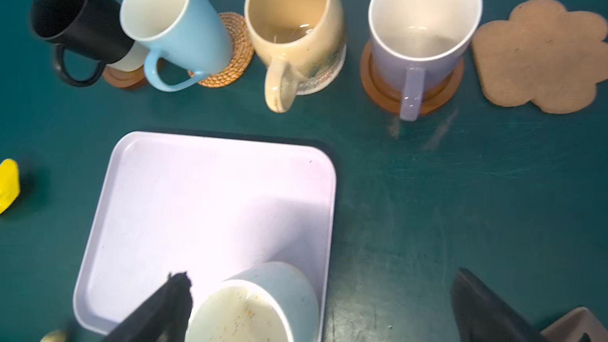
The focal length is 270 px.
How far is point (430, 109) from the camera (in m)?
0.285
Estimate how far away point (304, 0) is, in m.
0.299
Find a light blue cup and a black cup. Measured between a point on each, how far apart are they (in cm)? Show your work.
Light blue cup: pixel (199, 44), depth ≈ 29.8 cm
Black cup: pixel (87, 7), depth ≈ 30.3 cm
Difference in the image plane ≈ 13.5 cm
Depth difference = 30.3 − 29.8 = 0.5 cm
Distance = √(difference in the image plane² + depth difference²) = √(13.5² + 0.5²) = 13.5 cm
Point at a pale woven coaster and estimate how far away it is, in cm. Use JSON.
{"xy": [234, 20], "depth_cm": 38.0}
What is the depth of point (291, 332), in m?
0.181
